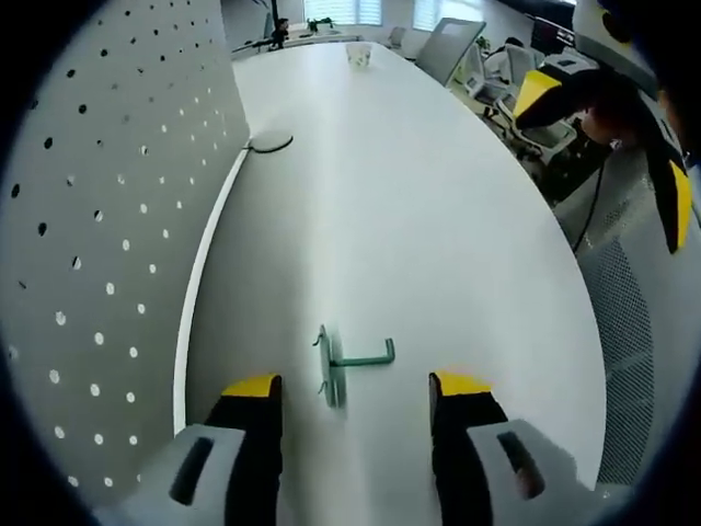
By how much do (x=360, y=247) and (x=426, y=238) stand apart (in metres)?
0.05

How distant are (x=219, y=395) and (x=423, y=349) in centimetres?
13.1

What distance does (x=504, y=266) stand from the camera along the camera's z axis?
155 mm

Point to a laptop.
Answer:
(449, 49)

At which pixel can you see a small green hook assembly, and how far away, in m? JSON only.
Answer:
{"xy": [346, 364], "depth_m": 0.121}

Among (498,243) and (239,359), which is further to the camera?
(498,243)

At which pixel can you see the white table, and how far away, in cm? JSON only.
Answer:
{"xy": [417, 218], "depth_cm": 17.7}

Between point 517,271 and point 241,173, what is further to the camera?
point 241,173

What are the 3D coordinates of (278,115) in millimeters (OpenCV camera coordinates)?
(-114, -233, 287)

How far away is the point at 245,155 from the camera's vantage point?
232 millimetres

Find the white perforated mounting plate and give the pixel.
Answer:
[99, 241]

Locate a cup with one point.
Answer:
(359, 55)

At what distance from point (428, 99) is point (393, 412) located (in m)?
0.46

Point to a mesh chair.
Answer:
(629,329)

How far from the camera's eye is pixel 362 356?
128 millimetres

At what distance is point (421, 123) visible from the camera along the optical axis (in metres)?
0.27

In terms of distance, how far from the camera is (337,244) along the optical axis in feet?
0.54

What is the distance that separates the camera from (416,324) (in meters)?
0.14

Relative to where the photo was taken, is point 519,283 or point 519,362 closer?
point 519,362

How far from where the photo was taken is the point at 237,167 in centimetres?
21.8

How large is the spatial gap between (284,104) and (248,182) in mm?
221

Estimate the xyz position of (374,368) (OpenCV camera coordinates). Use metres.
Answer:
(0.012, 0.058, 0.124)

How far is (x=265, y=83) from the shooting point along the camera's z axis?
16.20 inches
